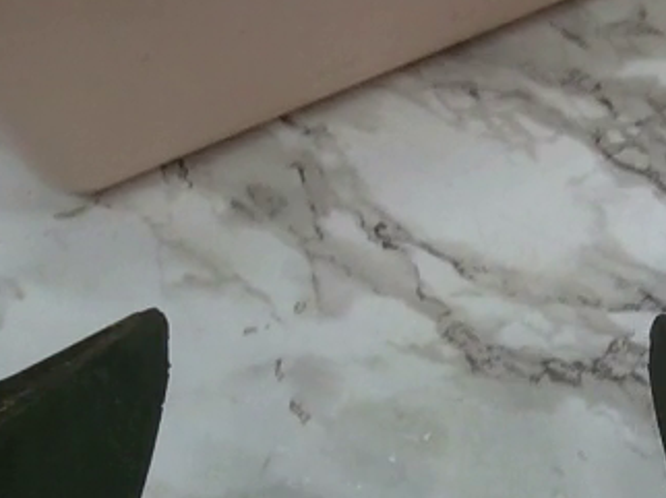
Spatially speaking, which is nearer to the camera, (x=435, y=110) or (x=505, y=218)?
(x=505, y=218)

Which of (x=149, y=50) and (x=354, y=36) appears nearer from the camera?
(x=149, y=50)

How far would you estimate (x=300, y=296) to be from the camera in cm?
21.7

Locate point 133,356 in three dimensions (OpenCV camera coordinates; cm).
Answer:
(-3.2, 1.8, 13.9)

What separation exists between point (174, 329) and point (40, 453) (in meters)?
0.108

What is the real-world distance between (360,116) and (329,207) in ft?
0.111

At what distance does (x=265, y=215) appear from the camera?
0.231 m

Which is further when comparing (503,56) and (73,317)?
(503,56)

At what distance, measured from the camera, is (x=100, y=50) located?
189 mm

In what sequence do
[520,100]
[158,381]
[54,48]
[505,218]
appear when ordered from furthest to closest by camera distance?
1. [520,100]
2. [505,218]
3. [54,48]
4. [158,381]

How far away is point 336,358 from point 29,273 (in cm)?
8.9

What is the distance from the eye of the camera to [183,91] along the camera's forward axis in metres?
0.212

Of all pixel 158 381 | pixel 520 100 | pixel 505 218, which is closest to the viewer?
pixel 158 381

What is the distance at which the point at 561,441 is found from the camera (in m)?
0.186

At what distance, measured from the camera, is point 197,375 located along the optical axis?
0.685 ft

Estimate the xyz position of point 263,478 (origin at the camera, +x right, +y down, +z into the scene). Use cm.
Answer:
(-1.5, 5.3, 19.2)

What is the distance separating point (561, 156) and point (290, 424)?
107 mm

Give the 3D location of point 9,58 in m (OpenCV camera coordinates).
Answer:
(-0.069, -0.041, 0.183)

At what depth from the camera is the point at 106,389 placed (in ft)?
0.421

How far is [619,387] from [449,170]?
78 millimetres

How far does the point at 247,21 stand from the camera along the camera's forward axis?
199mm

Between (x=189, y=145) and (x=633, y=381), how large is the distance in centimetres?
13.5

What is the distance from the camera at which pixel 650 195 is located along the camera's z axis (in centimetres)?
21.7
